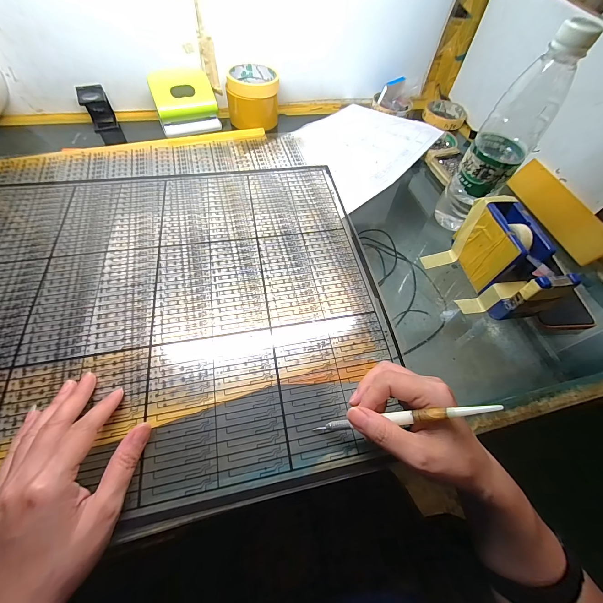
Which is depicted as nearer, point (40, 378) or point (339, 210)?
point (40, 378)

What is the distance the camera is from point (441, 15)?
0.52 meters

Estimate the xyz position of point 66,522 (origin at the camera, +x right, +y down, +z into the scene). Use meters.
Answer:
(-0.156, 0.146, 0.198)

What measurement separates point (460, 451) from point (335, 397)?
0.365 feet

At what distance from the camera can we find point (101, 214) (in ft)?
1.28

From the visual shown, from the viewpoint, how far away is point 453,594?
1.317 feet

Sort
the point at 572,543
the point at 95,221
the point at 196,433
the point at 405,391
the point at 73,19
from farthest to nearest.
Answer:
the point at 572,543 → the point at 73,19 → the point at 95,221 → the point at 196,433 → the point at 405,391

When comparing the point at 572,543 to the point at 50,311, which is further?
the point at 572,543

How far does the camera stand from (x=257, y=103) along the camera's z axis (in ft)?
1.65

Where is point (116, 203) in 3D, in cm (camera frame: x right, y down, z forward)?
(-25.9, -13.9, 40.4)

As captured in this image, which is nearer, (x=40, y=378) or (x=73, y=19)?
(x=40, y=378)

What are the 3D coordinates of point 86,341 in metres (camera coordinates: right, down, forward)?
(-0.217, 0.040, 0.297)

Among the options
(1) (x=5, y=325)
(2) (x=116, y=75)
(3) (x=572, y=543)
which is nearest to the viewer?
(1) (x=5, y=325)

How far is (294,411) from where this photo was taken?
274 millimetres

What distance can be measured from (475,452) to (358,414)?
0.304 ft

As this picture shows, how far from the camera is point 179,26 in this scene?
45.5cm

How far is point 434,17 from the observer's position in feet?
1.69

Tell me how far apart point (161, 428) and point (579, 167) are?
0.64 metres

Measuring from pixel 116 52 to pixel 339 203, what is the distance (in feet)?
1.49

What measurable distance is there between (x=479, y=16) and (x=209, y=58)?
517 mm

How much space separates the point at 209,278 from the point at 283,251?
98mm

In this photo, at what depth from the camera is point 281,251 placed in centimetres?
37.4

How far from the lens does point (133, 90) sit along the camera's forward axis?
20.31 inches
